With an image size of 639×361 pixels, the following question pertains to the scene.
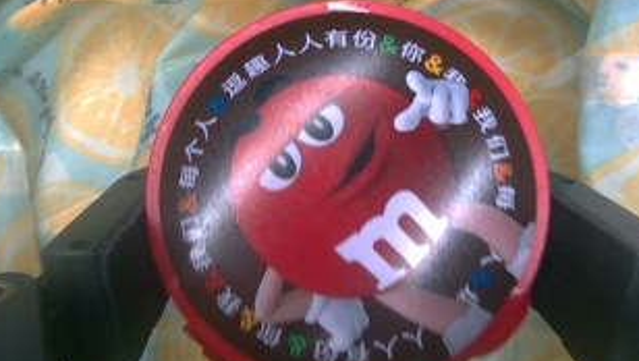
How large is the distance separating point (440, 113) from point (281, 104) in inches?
0.92

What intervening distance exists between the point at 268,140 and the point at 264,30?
0.056 ft

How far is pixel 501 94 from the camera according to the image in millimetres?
67

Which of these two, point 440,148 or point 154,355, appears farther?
point 154,355

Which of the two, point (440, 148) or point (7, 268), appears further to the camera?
point (7, 268)

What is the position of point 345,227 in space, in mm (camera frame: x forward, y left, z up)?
(64, -4, -7)

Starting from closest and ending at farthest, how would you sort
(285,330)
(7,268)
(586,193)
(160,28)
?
(285,330), (586,193), (7,268), (160,28)

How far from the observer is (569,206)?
79 millimetres

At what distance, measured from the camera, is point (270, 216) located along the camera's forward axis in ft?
0.210

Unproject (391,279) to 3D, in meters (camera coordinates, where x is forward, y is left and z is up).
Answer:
(0.063, -0.010, -0.014)

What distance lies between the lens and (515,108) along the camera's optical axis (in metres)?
0.067

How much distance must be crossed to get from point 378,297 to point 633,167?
0.235 feet

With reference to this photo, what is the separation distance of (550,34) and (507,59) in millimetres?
14

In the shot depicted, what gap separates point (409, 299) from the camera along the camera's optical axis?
0.206 feet

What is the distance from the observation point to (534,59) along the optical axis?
0.144m

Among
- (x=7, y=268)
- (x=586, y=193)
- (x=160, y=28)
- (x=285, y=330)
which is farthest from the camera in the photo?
(x=160, y=28)

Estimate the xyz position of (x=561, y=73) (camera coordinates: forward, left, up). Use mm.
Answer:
(120, -63, 28)

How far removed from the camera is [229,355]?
63mm

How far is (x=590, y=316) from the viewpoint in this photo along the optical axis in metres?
0.074

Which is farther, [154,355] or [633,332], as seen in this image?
[154,355]

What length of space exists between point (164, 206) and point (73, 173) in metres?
0.085

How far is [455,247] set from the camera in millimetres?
63

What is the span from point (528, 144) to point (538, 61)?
92 mm
